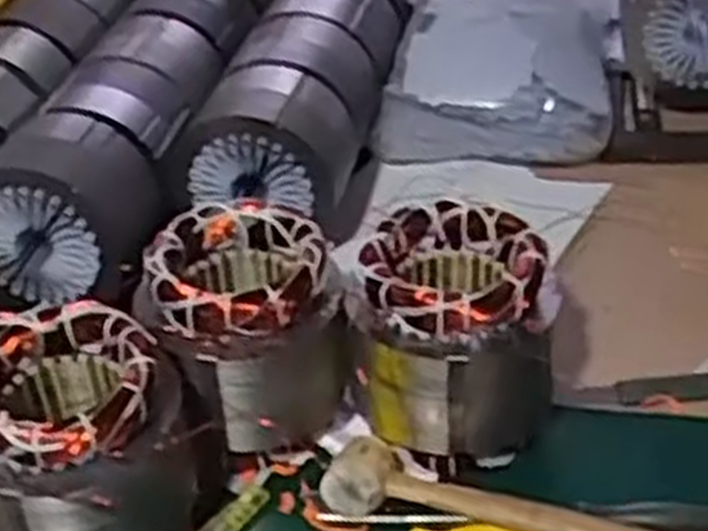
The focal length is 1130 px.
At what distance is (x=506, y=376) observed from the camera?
78.3 centimetres

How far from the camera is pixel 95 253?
3.227 feet

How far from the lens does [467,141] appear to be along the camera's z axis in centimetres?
121.0

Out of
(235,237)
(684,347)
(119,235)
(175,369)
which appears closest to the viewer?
(175,369)

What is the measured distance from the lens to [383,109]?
124.3cm

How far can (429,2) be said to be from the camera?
1.252 meters

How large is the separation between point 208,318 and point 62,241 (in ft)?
0.830

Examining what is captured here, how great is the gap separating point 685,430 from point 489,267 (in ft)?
0.653

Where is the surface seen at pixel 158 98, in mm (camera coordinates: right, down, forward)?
(-194, -166, 1115)

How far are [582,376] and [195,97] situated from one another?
48.5cm

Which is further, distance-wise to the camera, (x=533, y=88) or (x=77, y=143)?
(x=533, y=88)

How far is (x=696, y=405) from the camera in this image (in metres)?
0.893

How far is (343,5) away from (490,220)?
513mm

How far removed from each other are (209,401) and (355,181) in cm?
47.7

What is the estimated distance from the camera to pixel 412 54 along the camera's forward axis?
3.994 ft

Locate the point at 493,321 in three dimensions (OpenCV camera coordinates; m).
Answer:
(0.095, 0.038, 0.772)

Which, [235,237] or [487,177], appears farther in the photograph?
[487,177]

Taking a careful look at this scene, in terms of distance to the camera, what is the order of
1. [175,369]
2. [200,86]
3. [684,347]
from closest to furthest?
[175,369]
[684,347]
[200,86]

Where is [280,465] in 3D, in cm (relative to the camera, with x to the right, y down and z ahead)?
(-5.6, 15.3, 86.0)

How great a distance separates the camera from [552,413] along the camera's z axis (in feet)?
2.862

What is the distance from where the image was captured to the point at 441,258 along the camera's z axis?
87.8cm

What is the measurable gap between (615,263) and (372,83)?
0.354 metres

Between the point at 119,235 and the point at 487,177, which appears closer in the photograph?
the point at 119,235
